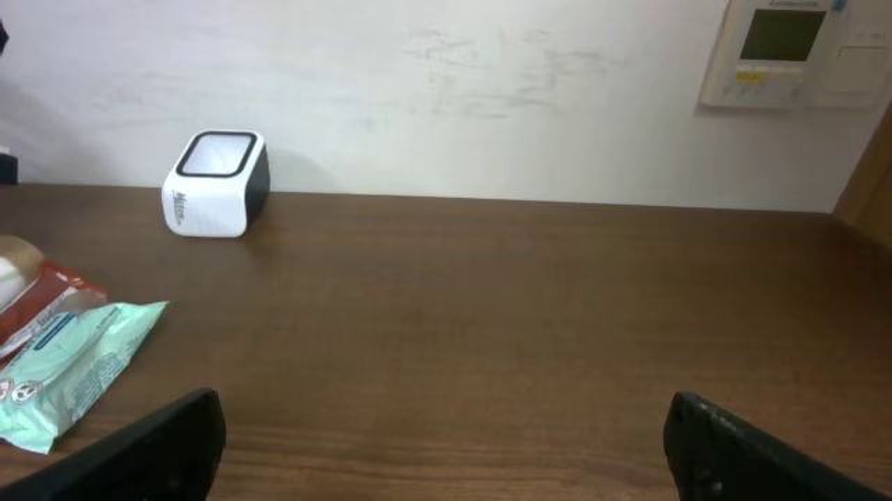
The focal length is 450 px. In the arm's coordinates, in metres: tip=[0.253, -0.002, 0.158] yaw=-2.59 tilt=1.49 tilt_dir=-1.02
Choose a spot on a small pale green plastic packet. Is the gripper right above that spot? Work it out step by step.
Small pale green plastic packet: pixel (60, 373)
Spot straight below the gripper: below the picture
Gap right in the picture ≈ -0.227 m
Gap up in the picture ≈ 0.133 m
Picture right, in the arm's axes = (cos(yaw), sin(yaw)) = (cos(-2.59), sin(-2.59)) = (-0.852, -0.524)
Picture up, in the arm's axes = (-sin(yaw), cos(yaw)) = (0.524, -0.852)
Move = gap right × picture right + gap up × picture up = -0.227 × (-0.852, -0.524) + 0.133 × (0.524, -0.852) = (0.263, 0.006) m
Target = tip + move = (0.253, -0.002) + (0.263, 0.006) = (0.516, 0.004) m
Length of the move = √(0.263² + 0.006²) = 0.263 m
Lined up (within 0.02 m)? 0.263 ≥ 0.02, so no
